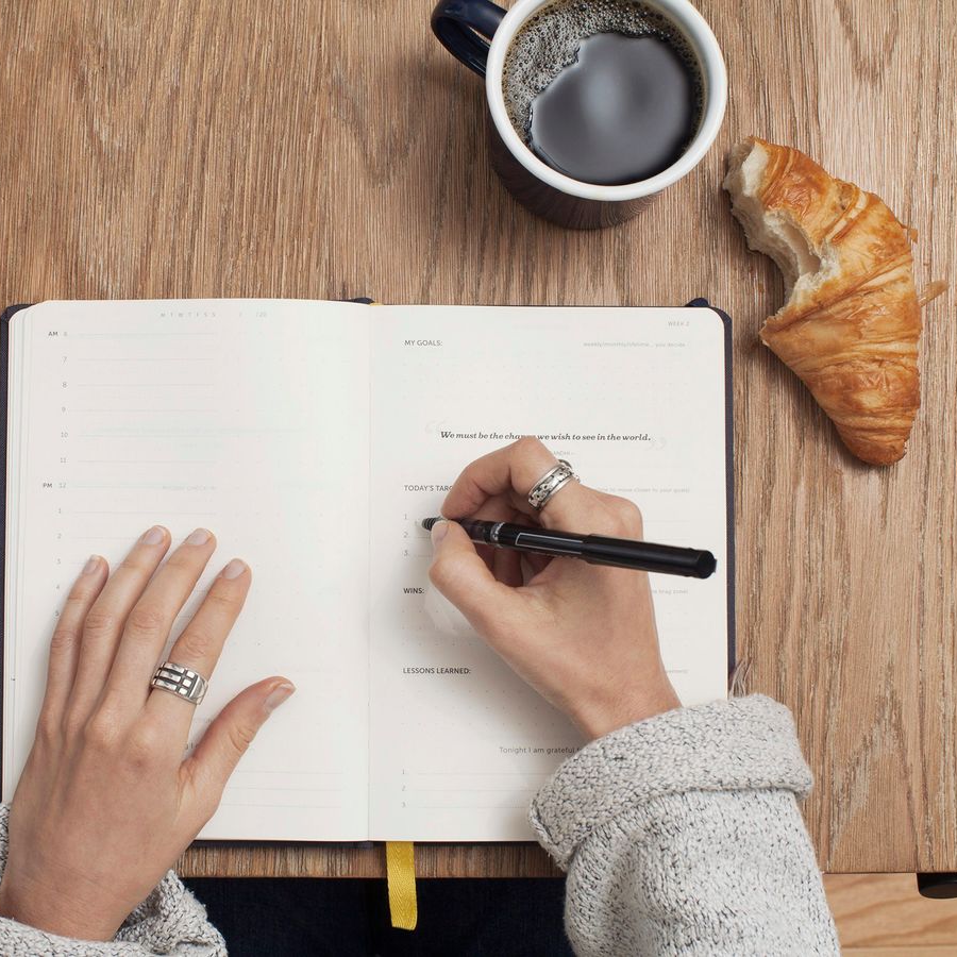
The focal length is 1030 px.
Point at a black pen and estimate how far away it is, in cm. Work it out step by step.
Location: (589, 549)
Opposite edges: (420, 523), (714, 567)
Span in pixels = sqrt((714 - 420)**2 + (567 - 523)**2) = 297 px
Physical span ~ 10.1 cm
Depth = focal length * physical span / span in pixels = 1030 * 10.1 / 297 = 35.0 cm
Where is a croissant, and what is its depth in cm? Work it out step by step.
Location: (835, 292)
Opposite edges: (774, 145), (902, 455)
Span in pixels = sqrt((902 - 774)**2 + (455 - 145)**2) = 335 px
Physical span ~ 13.0 cm
Depth = focal length * physical span / span in pixels = 1030 * 13.0 / 335 = 40.0 cm
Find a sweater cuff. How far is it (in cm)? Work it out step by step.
Location: (668, 766)
Opposite edges: (531, 809), (793, 727)
Span in pixels = sqrt((793 - 531)**2 + (809 - 727)**2) = 275 px
Physical span ~ 9.9 cm
Depth = focal length * physical span / span in pixels = 1030 * 9.9 / 275 = 37.1 cm
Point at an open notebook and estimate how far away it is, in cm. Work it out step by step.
Location: (348, 530)
Opposite edges: (1, 504), (725, 540)
Span in pixels = sqrt((725 - 1)**2 + (540 - 504)**2) = 725 px
Physical span ~ 29.3 cm
Depth = focal length * physical span / span in pixels = 1030 * 29.3 / 725 = 41.6 cm
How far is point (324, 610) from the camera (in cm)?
41.3
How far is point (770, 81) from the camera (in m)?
0.43
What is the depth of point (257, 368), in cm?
41.7
